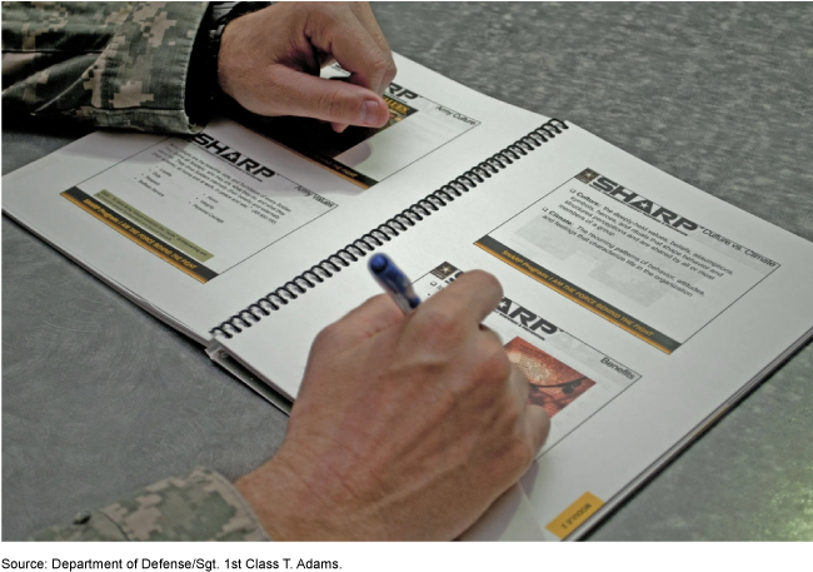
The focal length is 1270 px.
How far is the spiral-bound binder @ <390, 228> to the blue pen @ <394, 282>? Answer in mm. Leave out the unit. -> 170
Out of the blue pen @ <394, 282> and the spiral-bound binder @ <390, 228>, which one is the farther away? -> spiral-bound binder
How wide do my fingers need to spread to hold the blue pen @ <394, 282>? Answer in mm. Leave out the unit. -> 12
